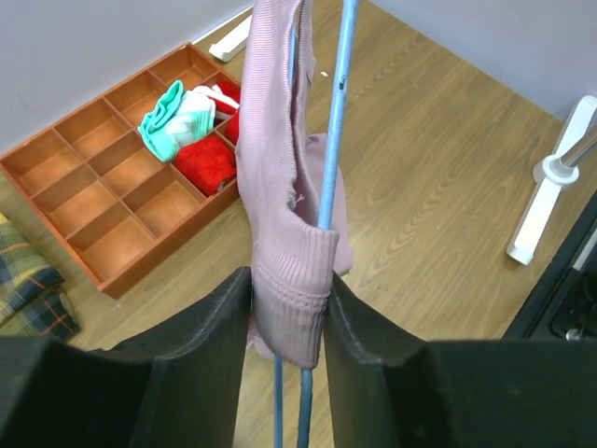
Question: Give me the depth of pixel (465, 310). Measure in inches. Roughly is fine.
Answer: 20in

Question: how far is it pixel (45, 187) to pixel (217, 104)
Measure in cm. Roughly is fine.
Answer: 28cm

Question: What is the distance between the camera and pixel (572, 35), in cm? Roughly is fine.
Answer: 60cm

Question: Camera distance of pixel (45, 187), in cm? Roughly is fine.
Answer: 54cm

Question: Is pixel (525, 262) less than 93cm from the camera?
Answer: yep

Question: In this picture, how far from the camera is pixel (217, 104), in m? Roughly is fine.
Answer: 0.56m

